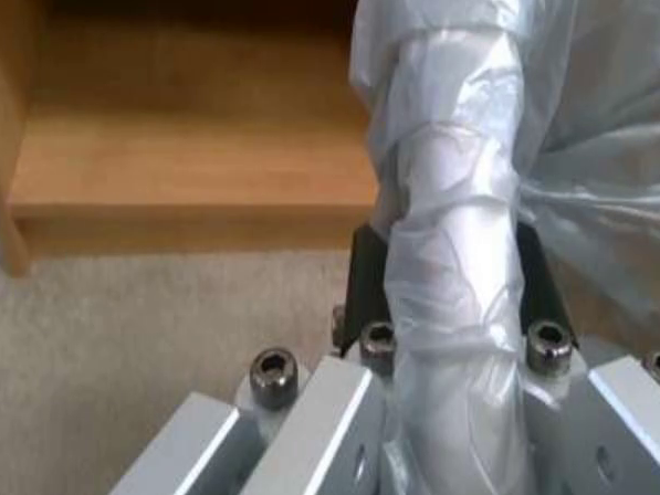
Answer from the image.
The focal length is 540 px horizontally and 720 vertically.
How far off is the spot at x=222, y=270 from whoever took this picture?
51.7 centimeters
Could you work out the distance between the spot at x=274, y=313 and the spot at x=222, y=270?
5.8 centimeters
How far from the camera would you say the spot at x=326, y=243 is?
53.9 centimeters
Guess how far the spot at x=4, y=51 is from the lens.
42.7 centimeters
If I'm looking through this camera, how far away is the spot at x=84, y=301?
48.2 centimeters
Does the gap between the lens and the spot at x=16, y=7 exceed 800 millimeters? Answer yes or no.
no
